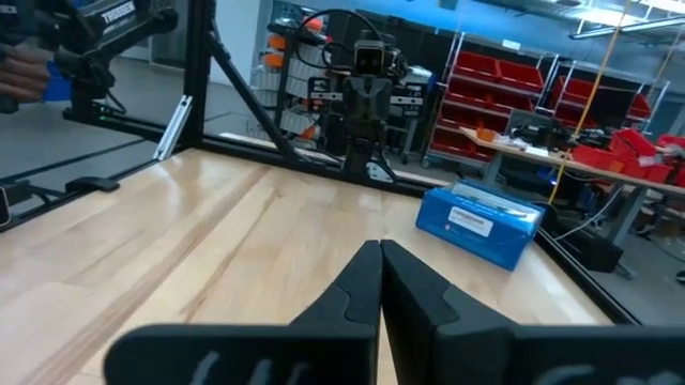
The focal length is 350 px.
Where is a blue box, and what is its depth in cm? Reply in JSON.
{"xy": [484, 220], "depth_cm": 51.9}
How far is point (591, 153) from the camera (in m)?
2.29
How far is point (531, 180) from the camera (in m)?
2.86
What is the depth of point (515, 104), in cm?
360.5
